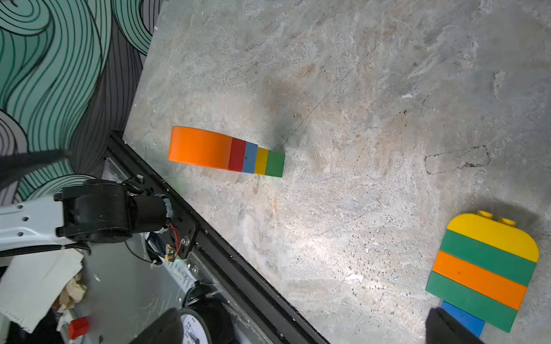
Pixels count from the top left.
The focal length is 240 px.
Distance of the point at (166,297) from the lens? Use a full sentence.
The z-distance from the camera to the point at (166,297) is 48.7 cm.

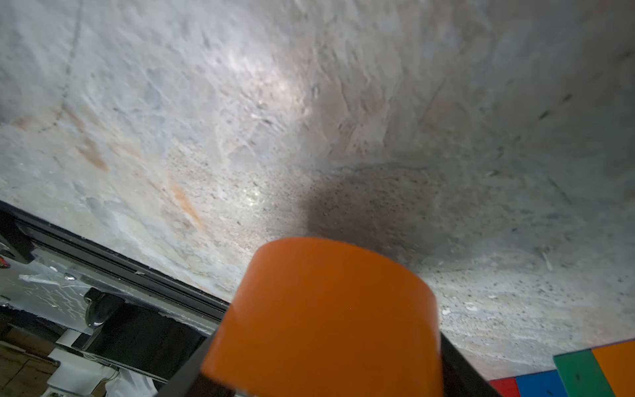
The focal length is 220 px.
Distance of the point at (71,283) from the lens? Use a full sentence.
The z-distance from the camera to the point at (71,283) is 22.3 cm.

